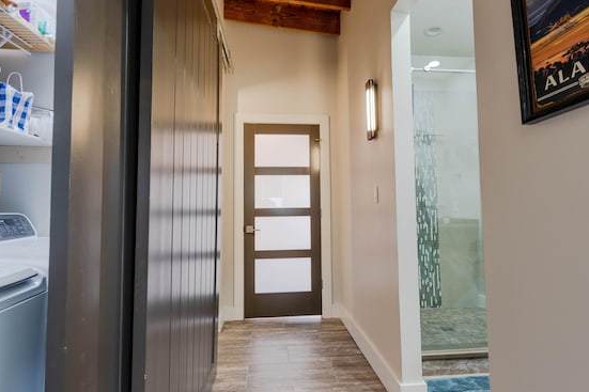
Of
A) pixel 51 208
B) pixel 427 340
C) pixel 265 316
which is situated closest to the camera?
pixel 51 208

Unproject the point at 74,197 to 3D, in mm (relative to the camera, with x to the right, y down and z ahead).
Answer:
(-496, 1, 724)

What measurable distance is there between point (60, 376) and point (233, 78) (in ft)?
10.3

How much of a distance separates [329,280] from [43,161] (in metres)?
2.92

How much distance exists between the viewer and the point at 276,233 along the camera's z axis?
339 centimetres

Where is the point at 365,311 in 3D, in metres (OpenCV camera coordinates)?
(0.58, 0.93, 2.55)

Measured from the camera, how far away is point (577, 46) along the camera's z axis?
0.70 m

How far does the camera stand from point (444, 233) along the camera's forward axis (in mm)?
2927

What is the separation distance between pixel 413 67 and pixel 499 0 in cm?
230

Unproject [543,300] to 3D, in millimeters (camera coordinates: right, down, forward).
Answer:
(707, 296, 873)

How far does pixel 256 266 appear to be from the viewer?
3360 mm

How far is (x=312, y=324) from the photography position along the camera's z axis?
10.4ft

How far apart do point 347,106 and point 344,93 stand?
20cm

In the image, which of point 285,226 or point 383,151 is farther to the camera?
point 285,226

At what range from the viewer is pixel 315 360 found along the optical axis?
7.92 ft

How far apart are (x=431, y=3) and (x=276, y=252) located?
2721mm

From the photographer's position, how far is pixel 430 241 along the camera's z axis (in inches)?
114

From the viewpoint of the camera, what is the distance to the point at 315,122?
342cm

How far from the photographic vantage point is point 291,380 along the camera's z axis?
215cm

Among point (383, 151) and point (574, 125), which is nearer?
point (574, 125)

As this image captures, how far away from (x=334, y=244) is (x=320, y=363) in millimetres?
1293

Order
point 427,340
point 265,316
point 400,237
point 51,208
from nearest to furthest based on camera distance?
point 51,208
point 400,237
point 427,340
point 265,316

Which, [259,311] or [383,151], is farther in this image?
[259,311]
